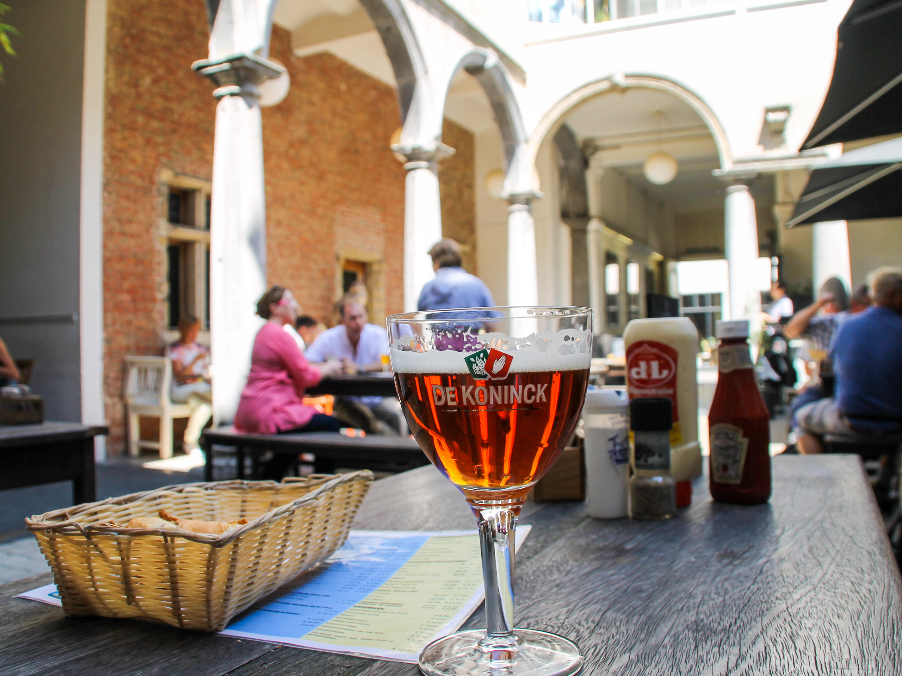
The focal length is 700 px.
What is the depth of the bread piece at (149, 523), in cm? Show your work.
Opposite edges: (126, 525), (177, 525)
Physical span: about 4.3 cm
Apparent span = 177 - 126 = 51 px
Depth = focal length * physical span / apparent span = 700 * 4.3 / 51 = 59.0 cm
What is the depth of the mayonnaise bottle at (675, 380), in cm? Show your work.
Opposite edges: (674, 316), (678, 506)
Physical span: about 27.0 cm
Apparent span = sqrt((678 - 674)^2 + (506 - 316)^2) = 190 px
Depth = focal length * physical span / apparent span = 700 * 27.0 / 190 = 99.5 cm
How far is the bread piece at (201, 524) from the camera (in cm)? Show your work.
Opposite edges: (158, 515), (246, 524)
Physical span: about 7.4 cm
Apparent span = sqrt((246 - 158)^2 + (524 - 515)^2) = 88 px
Depth = focal length * physical span / apparent span = 700 * 7.4 / 88 = 58.9 cm
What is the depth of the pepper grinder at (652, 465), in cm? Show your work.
Opposite edges: (653, 397), (652, 519)
Physical span: about 15.5 cm
Apparent span = sqrt((653 - 652)^2 + (519 - 397)^2) = 122 px
Depth = focal length * physical span / apparent span = 700 * 15.5 / 122 = 88.9 cm
